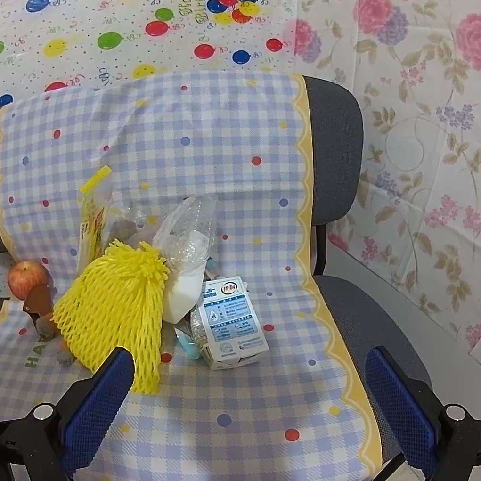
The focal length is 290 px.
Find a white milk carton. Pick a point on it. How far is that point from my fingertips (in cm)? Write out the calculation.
Where the fingertips would meet: pixel (251, 350), depth ≈ 12.9 cm
White milk carton: pixel (228, 324), depth ≈ 34.8 cm
Ahead = object depth - fingertip depth = 34.8 - 12.9 = 21.9 cm
Right of the fingertips ≈ -2.5 cm
Down from the fingertips ≈ 2.9 cm
Total distance = √(ahead² + right² + down²) = √(21.9² + (-2.5)² + 2.9²) = 22.2 cm
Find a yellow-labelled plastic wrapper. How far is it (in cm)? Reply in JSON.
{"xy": [92, 227], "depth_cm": 33.0}
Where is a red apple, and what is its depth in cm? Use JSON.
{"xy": [26, 279], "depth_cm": 41.2}
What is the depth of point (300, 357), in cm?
36.5
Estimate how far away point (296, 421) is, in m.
0.286
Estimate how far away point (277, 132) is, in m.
0.443
